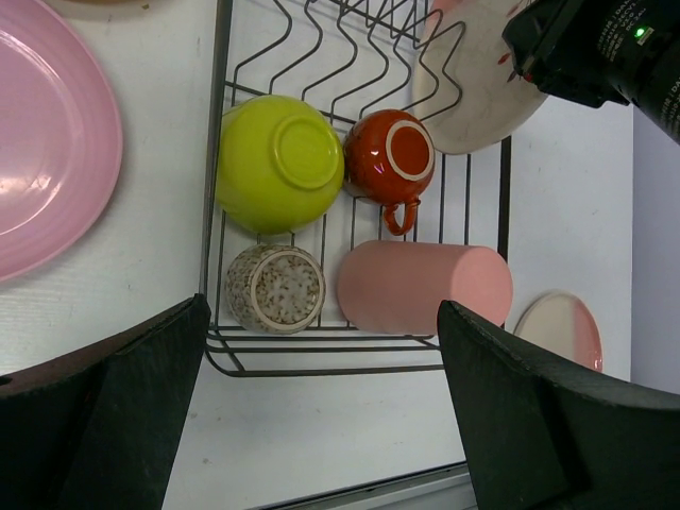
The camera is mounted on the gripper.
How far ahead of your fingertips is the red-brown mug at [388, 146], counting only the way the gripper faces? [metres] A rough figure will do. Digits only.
0.20
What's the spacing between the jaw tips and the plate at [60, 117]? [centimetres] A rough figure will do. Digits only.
25
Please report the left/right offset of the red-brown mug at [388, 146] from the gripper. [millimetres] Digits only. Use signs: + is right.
43
